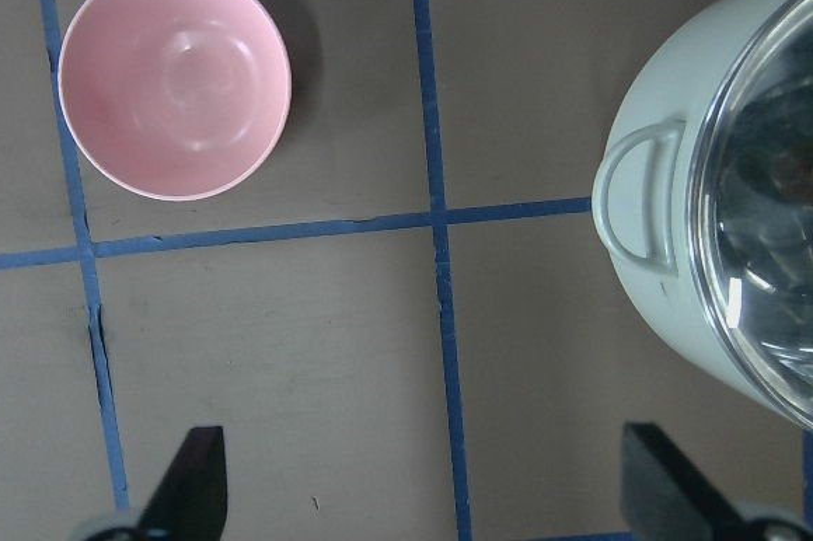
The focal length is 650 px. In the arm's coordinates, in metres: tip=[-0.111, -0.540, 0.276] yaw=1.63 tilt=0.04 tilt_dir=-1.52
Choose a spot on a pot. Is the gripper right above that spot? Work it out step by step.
Pot: at (702, 194)
Where the gripper would land: (403, 249)
Gap right in the image ~ 0.132 m
Gap up in the image ~ 0.048 m
Image right, in the arm's axes = (cos(yaw), sin(yaw)) = (cos(1.63), sin(1.63)) = (-0.059, 0.998)
Image up, in the arm's axes = (-sin(yaw), cos(yaw)) = (-0.998, -0.059)
Move = gap right * image right + gap up * image up = 0.132 * (-0.059, 0.998) + 0.048 * (-0.998, -0.059) = (-0.056, 0.129) m
Goal = tip + move = (-0.111, -0.540) + (-0.056, 0.129) = (-0.167, -0.411) m
Length of the move = sqrt((-0.056)**2 + 0.129**2) = 0.141 m
Lined up (within 0.02 m)? 0.141 >= 0.02, so no
